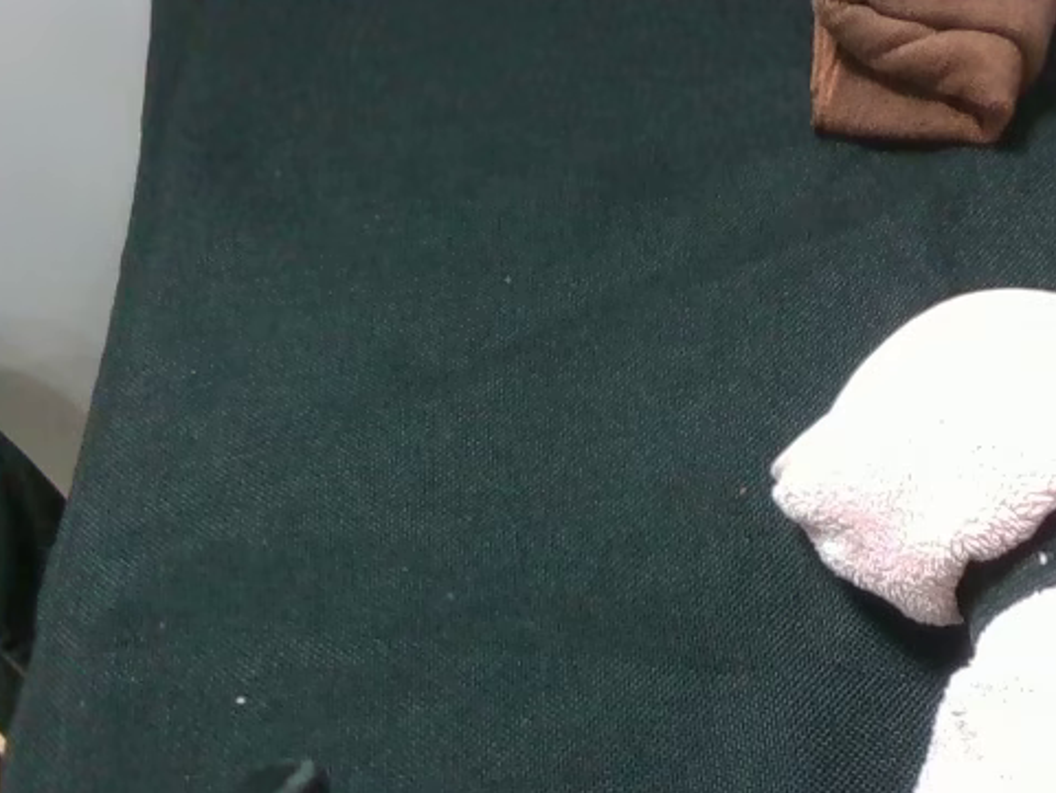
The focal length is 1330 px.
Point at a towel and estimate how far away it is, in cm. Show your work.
Position in the image: (912, 64)
Edge pixels: (813, 65), (1041, 65)
Size in the image = 1041 - 813 = 228 px
Actual size ≈ 8.1 cm
Depth = focal length · actual size / size in the image = 1330 · 8.1 / 228 = 47.2 cm
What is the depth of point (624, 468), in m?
0.429
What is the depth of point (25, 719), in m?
0.409
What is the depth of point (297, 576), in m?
0.422
